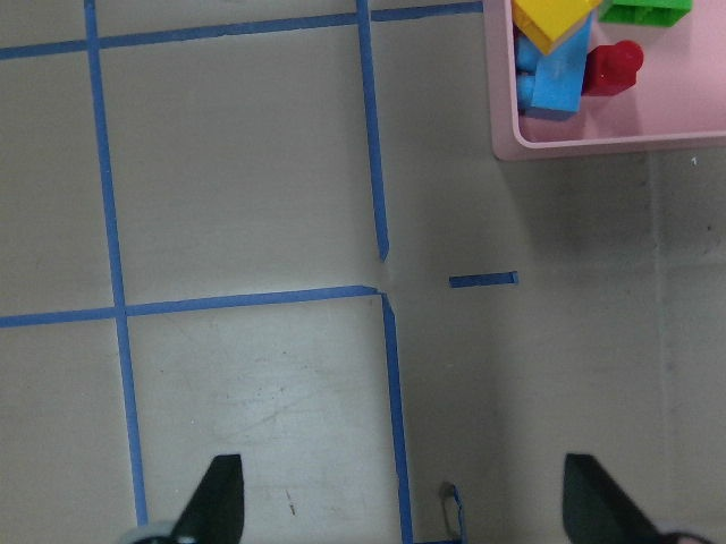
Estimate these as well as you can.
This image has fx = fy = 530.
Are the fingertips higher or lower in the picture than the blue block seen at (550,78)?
The fingertips are lower in the picture.
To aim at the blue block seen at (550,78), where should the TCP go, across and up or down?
Go 13.4 centimeters to the right and 18.4 centimeters up.
